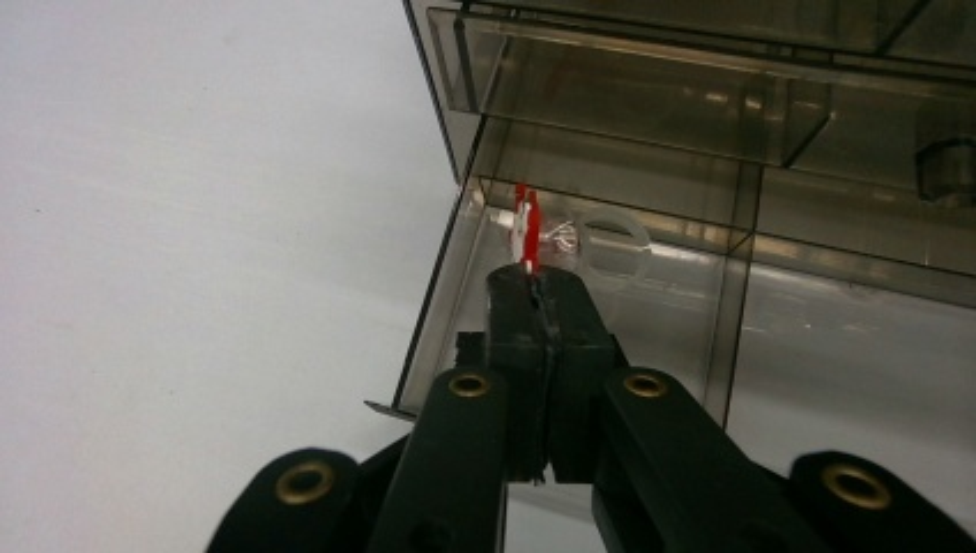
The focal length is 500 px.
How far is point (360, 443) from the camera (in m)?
0.137
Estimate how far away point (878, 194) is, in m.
0.137
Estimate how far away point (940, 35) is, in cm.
7.3
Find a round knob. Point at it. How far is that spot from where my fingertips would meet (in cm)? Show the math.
Where the fingertips would meet: pixel (526, 305), depth ≈ 11.2 cm
Round knob: pixel (949, 167), depth ≈ 8.9 cm
Forward = object depth - fingertip depth = 8.9 - 11.2 = -2.3 cm
Right of the fingertips ≈ 7.4 cm
Down from the fingertips ≈ -2.6 cm
Total distance = √(forward² + right² + down²) = √((-2.3)² + 7.4² + (-2.6)²) = 8.2 cm
